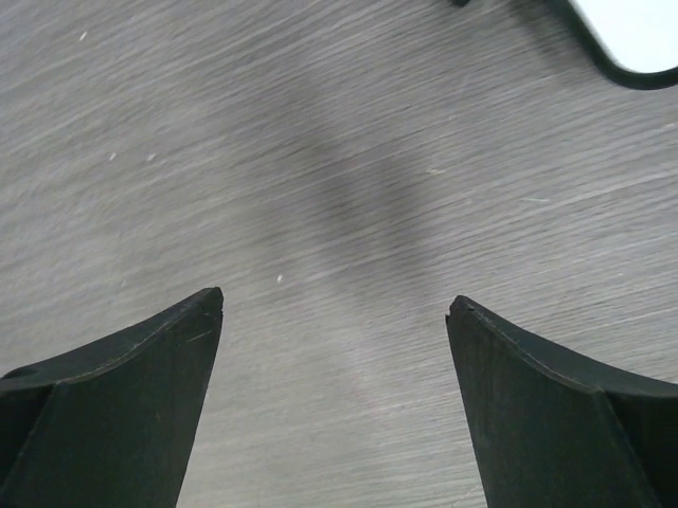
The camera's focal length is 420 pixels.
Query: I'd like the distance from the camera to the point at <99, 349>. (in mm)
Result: 91 mm
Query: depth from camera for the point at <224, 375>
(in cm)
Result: 24.2 cm
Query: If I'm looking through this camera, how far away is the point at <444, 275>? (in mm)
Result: 207 mm
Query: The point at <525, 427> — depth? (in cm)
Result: 8.7 cm
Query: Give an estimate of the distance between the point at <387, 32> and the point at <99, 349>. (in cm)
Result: 16.6 cm
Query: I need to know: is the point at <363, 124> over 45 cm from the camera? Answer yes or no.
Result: no
